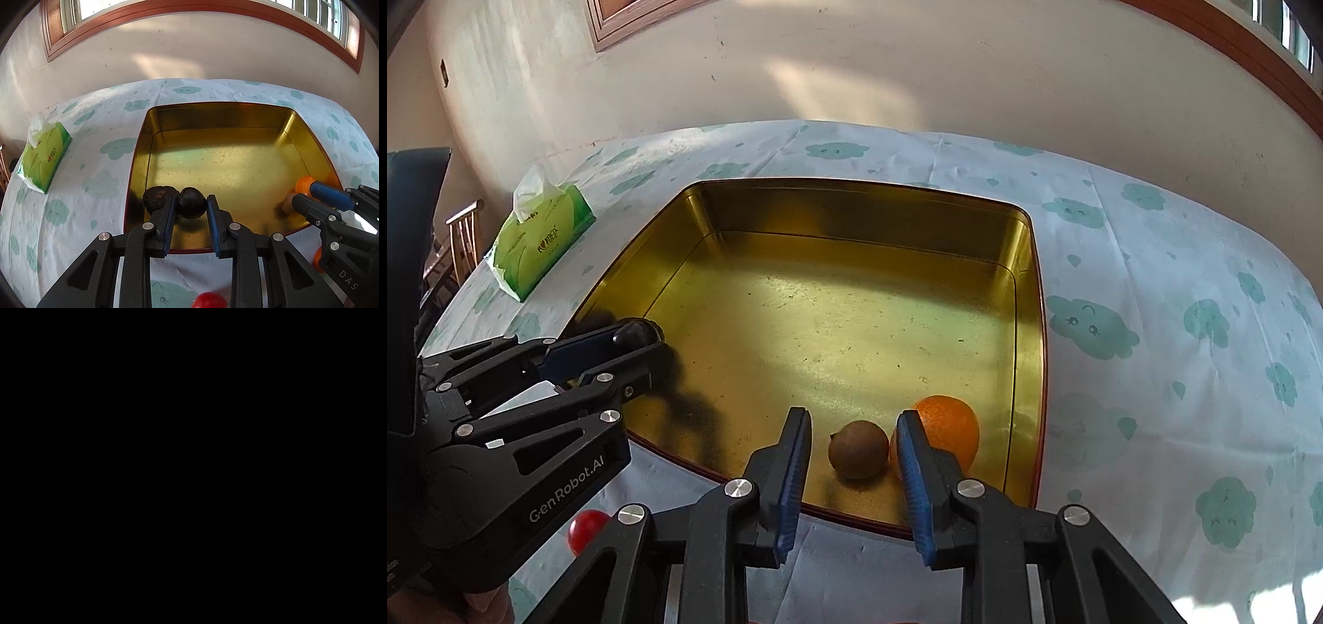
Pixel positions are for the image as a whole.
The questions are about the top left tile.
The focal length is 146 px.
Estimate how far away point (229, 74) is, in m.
0.450
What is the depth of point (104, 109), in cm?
29.6
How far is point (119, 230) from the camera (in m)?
0.137
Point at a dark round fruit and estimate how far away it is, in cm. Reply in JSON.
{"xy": [192, 206], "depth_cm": 11.0}
